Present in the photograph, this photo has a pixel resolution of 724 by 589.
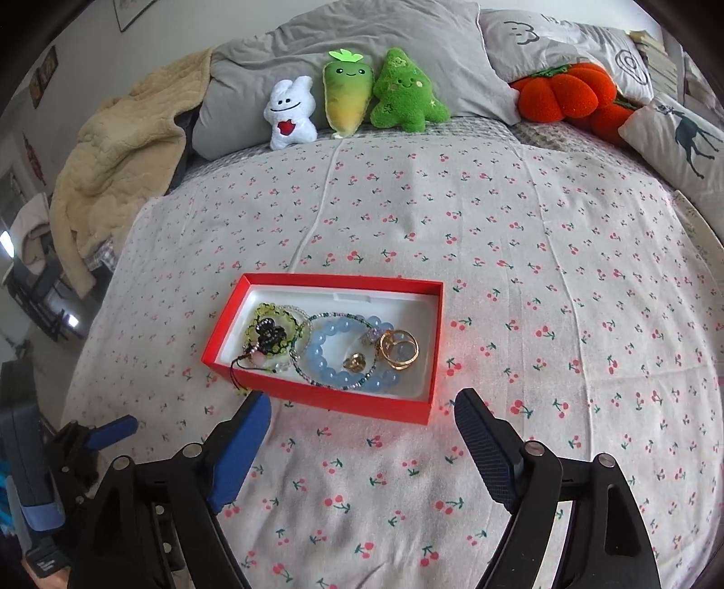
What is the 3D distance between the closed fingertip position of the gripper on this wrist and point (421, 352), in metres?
0.070

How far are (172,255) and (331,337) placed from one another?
402 mm

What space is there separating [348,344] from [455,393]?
9.1 cm

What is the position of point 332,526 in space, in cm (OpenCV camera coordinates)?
(-2.2, 14.9, 15.9)

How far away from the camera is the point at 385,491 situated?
16.9cm

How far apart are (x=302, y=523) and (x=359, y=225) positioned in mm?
313

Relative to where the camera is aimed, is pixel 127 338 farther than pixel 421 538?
Yes

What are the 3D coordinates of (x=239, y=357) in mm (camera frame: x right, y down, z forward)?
(-96, 30, 199)

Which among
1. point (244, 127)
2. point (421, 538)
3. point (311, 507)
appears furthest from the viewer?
point (244, 127)

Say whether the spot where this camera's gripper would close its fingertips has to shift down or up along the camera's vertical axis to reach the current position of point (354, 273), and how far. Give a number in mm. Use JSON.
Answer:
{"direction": "up", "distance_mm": 82}

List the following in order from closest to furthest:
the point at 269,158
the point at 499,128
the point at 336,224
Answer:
the point at 336,224 → the point at 269,158 → the point at 499,128

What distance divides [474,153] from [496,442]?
403 millimetres

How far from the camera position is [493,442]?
0.073m

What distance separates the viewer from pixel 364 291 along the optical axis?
221 millimetres

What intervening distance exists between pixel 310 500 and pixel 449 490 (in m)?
0.100

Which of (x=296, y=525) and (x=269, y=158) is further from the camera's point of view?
(x=269, y=158)

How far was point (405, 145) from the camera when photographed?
1.199ft

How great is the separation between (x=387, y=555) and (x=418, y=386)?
0.124 meters

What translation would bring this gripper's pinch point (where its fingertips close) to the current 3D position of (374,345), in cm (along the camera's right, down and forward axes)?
(0.7, -1.8, 6.5)

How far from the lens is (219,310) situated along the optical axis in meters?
0.293

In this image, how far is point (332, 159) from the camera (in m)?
0.385

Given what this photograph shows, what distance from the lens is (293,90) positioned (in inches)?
17.73

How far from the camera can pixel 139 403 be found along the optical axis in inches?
9.39

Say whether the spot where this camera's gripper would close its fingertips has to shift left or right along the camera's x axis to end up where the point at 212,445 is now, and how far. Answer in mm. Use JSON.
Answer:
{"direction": "left", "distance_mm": 48}

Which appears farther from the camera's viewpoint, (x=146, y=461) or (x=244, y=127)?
(x=244, y=127)

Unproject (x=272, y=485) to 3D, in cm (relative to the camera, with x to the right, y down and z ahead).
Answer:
(-7.2, 13.2, 18.3)

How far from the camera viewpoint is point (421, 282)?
0.658 ft
